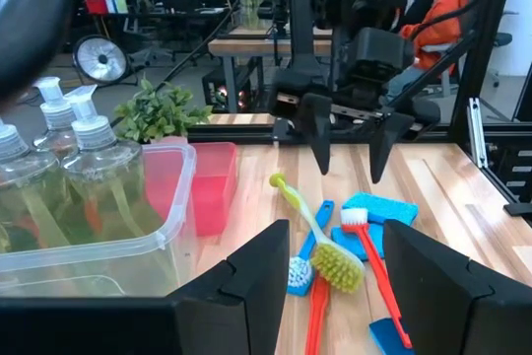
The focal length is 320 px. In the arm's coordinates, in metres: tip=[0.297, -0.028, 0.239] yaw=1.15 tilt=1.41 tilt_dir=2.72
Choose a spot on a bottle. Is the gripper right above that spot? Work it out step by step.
Bottle: at (56, 142)
Where the gripper would land: below the image
Offset right in the image ≈ -0.234 m
Offset up in the image ≈ 0.173 m
Image right, in the arm's axes = (cos(yaw), sin(yaw)) = (cos(1.15), sin(1.15)) = (0.408, 0.913)
Image up, in the arm's axes = (-sin(yaw), cos(yaw)) = (-0.913, 0.408)
Move = offset right * image right + offset up * image up = -0.234 * (0.408, 0.913) + 0.173 * (-0.913, 0.408) = (-0.253, -0.143) m
Goal = tip + move = (0.297, -0.028) + (-0.253, -0.143) = (0.044, -0.171) m
Length of the move = sqrt((-0.253)^2 + (-0.143)^2) = 0.291 m
Lined up (within 0.02 m)? 0.291 >= 0.02, so no
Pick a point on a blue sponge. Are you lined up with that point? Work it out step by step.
Blue sponge: at (387, 208)
Where the gripper would land: below the image
Offset right in the image ≈ 0.093 m
Offset up in the image ≈ 0.291 m
Image right, in the arm's axes = (cos(yaw), sin(yaw)) = (cos(1.15), sin(1.15)) = (0.408, 0.913)
Image up, in the arm's axes = (-sin(yaw), cos(yaw)) = (-0.913, 0.408)
Move = offset right * image right + offset up * image up = 0.093 * (0.408, 0.913) + 0.291 * (-0.913, 0.408) = (-0.228, 0.204) m
Goal = tip + move = (0.297, -0.028) + (-0.228, 0.204) = (0.069, 0.176) m
Length of the move = sqrt((-0.228)^2 + 0.204^2) = 0.306 m
Lined up (within 0.02 m)? 0.306 >= 0.02, so no
